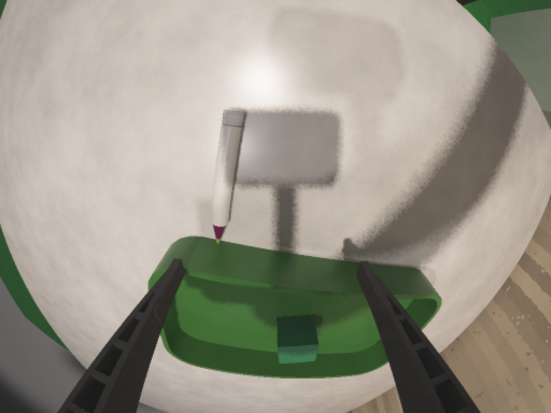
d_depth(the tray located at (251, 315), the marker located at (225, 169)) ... 3 in
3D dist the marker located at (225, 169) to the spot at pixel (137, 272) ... 6 in
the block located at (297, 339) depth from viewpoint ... 7 in
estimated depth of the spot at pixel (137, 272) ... 7 in
